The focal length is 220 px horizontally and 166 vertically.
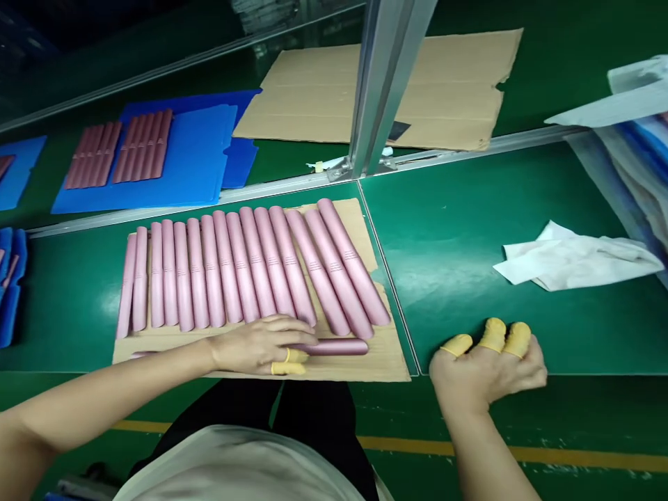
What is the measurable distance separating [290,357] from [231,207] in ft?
1.138

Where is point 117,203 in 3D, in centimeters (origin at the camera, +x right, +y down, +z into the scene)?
(-52.2, -15.4, 41.4)

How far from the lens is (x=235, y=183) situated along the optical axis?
1.387 ft

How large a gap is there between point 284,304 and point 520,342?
29.6cm

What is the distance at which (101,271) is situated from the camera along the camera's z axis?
377 mm

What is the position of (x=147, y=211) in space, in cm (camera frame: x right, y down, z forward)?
(-41.2, -11.6, 39.8)

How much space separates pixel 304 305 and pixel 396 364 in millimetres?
155

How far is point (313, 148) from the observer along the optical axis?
0.449 m

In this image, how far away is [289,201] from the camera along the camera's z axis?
1.343ft

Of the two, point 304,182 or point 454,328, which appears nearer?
point 454,328

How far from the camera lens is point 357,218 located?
388mm

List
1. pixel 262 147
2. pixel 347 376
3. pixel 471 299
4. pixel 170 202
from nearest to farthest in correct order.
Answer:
pixel 347 376 < pixel 471 299 < pixel 170 202 < pixel 262 147

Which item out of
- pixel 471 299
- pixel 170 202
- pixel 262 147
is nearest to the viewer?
pixel 471 299

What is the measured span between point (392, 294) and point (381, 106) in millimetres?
318

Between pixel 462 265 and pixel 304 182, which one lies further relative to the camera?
pixel 304 182

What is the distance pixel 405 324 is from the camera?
0.359 m

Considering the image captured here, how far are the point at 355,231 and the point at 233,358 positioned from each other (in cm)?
29.2

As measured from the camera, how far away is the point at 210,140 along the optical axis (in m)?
0.447

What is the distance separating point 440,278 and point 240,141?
0.526 metres

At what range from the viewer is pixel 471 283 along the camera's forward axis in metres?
0.377

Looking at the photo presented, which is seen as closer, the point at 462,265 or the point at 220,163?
the point at 462,265

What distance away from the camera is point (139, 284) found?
35.4cm

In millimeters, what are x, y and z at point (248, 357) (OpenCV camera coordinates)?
(-98, 164, 242)
